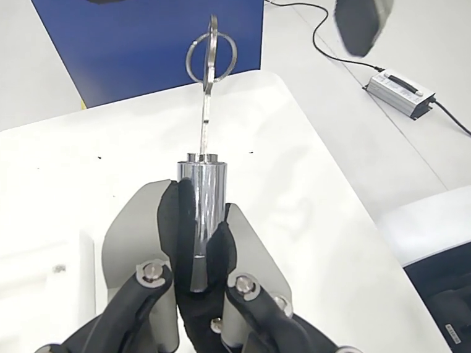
Next: overall length of the small power adapter. -> 0.28 meters
